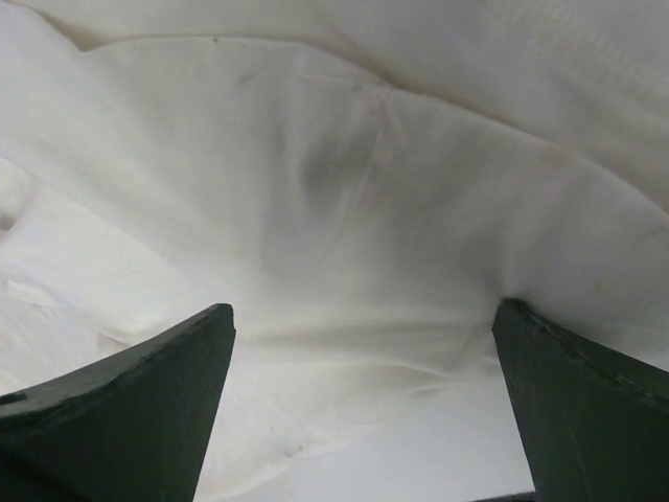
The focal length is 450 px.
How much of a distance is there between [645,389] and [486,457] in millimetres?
151

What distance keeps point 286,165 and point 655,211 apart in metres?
0.105

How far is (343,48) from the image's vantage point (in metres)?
0.125

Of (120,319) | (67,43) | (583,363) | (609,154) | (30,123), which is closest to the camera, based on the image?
(583,363)

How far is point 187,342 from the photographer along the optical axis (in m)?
0.112

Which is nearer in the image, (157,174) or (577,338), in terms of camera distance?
(577,338)

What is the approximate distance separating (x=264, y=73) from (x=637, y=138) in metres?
0.100

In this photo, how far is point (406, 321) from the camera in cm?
15.9

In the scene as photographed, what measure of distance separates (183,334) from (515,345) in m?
0.090

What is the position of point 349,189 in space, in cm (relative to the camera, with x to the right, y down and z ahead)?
(0.5, -1.9, 14.0)

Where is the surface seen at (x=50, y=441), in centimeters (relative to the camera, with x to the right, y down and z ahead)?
(-4.0, 2.7, 6.6)

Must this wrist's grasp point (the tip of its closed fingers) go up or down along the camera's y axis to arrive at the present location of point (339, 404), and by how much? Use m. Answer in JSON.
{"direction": "down", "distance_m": 0.053}

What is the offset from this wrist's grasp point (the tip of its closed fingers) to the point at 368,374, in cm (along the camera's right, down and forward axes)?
(0.5, 3.5, 3.8)

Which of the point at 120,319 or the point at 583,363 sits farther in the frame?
the point at 120,319

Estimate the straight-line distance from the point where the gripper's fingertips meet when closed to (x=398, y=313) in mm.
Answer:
17

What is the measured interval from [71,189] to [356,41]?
14.4 centimetres

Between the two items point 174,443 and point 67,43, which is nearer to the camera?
point 174,443

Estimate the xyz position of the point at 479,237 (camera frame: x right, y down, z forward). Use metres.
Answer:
(0.043, -0.004, 0.131)

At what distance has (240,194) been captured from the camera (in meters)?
0.162

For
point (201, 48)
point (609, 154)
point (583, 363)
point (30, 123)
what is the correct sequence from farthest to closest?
point (30, 123) > point (201, 48) > point (609, 154) > point (583, 363)

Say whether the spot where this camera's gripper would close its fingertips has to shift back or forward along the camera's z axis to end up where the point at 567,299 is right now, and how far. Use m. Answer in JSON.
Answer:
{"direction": "back", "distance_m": 0.020}

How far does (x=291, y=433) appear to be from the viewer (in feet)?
0.775

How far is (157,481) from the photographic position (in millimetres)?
97

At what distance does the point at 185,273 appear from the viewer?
0.659 feet

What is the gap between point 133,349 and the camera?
4.10 inches

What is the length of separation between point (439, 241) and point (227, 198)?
0.079 metres

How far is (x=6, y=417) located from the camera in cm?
6.0
